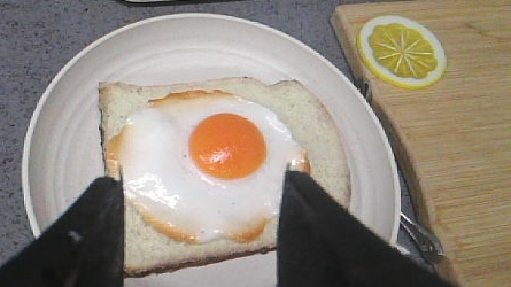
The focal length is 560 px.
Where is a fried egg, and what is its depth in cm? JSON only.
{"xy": [204, 156], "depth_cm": 29.7}
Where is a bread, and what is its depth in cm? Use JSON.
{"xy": [151, 253], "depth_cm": 27.3}
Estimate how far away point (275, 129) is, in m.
0.32
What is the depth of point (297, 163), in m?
0.31
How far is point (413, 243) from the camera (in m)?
0.31
